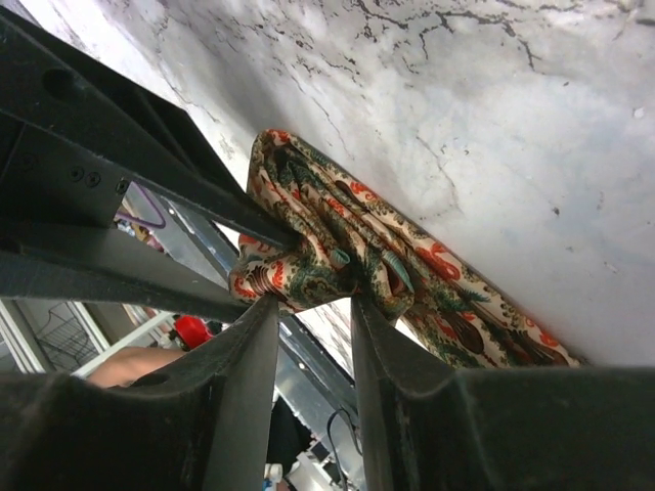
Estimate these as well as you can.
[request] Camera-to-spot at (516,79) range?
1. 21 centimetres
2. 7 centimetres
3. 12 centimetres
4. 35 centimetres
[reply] 2
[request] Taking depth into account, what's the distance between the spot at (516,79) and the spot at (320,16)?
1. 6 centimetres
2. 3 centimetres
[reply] 1
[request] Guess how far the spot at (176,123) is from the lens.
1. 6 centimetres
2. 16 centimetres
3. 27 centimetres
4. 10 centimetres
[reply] 2
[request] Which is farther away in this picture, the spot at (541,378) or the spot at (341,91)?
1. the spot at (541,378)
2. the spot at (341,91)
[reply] 2
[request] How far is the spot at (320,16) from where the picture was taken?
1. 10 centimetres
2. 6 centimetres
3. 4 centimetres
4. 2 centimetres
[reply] 1
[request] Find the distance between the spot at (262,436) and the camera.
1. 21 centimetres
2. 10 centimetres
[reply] 2
